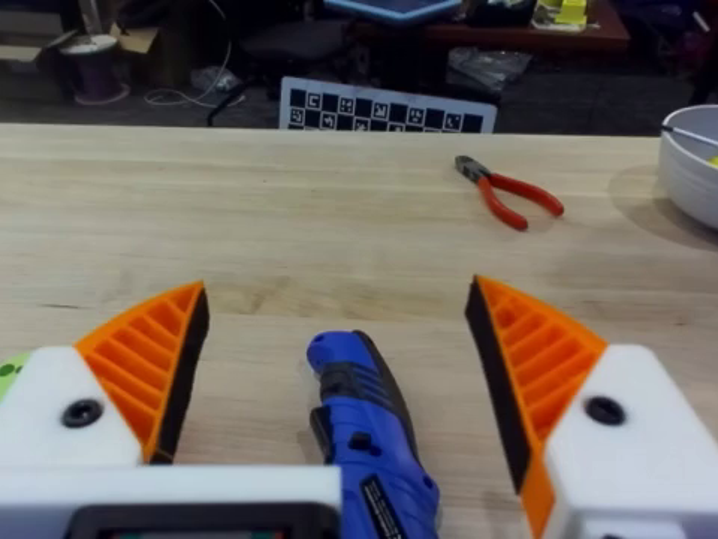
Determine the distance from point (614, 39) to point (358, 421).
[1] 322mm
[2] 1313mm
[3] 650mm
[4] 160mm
2
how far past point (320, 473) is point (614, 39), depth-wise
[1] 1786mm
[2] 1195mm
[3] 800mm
2
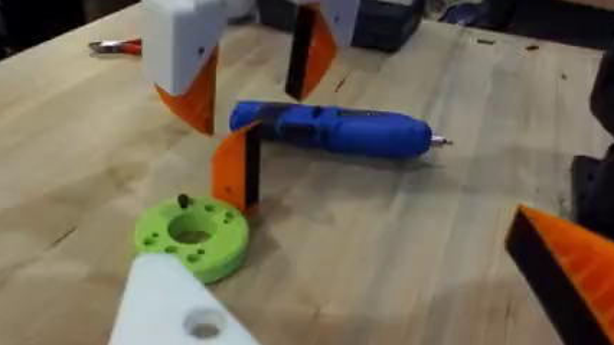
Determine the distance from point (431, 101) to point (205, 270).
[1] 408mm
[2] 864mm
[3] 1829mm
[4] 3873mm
1
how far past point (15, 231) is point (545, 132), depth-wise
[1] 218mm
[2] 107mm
1
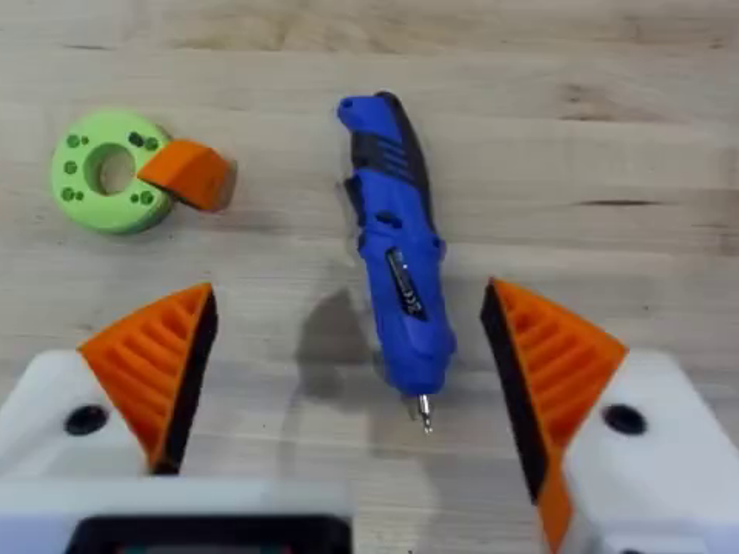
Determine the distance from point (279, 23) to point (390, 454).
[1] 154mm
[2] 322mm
2
